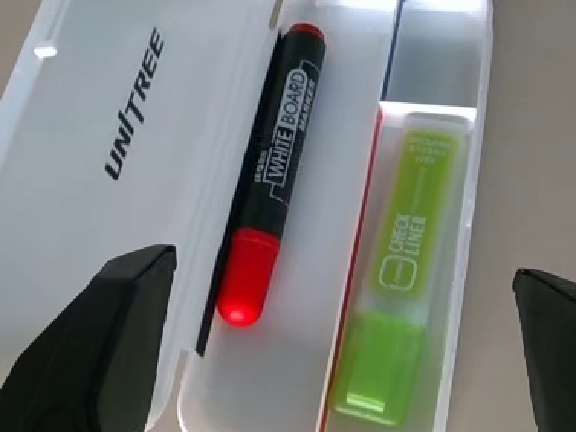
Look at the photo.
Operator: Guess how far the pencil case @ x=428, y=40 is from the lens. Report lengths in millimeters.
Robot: Its depth is about 256 millimeters.
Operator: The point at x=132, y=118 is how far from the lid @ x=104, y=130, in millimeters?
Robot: It comes to 13 millimeters.
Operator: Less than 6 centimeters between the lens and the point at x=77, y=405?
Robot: no
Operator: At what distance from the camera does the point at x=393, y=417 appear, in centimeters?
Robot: Looks like 18.9 centimeters.
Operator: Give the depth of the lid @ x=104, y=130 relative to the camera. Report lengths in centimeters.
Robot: Roughly 18.7 centimeters.
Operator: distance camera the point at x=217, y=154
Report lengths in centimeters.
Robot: It's roughly 23.1 centimeters from the lens.
